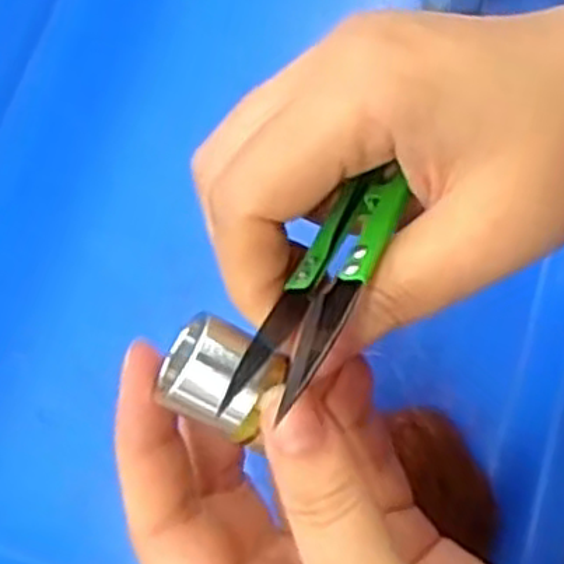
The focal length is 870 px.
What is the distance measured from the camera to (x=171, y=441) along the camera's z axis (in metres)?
0.214

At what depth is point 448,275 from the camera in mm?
188

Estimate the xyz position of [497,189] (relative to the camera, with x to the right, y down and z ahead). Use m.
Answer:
(0.046, -0.020, 0.180)

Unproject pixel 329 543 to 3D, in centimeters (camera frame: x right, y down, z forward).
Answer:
(1.0, 5.4, 18.7)

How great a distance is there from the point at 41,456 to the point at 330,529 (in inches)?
6.38

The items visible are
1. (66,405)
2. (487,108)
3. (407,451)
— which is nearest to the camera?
(487,108)

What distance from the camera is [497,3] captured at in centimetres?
33.1

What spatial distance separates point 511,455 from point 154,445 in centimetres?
14.0

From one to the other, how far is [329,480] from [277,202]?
0.060 m

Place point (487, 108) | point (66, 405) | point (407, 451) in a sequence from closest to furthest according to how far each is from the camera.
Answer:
point (487, 108) < point (407, 451) < point (66, 405)

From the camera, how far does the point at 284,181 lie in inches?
7.08

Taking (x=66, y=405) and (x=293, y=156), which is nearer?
(x=293, y=156)

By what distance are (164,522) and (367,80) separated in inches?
4.34

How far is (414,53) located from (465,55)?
0.011 m

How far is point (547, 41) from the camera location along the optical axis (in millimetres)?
187

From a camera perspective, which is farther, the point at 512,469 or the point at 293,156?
the point at 512,469

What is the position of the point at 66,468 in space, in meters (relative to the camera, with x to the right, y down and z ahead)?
(-0.073, 0.063, 0.318)

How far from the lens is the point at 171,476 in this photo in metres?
0.211

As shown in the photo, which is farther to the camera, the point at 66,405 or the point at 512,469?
the point at 66,405

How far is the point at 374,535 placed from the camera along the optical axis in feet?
0.609

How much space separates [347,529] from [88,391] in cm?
16.3

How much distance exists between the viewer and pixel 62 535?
0.309 meters

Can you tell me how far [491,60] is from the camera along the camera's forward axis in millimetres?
176
